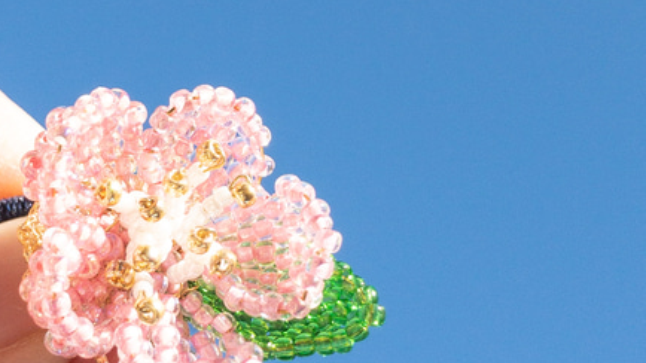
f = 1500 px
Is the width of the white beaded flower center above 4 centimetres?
no
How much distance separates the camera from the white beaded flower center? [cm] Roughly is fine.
It's about 16 centimetres away.
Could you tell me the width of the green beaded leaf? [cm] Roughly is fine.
Close to 1 centimetre.
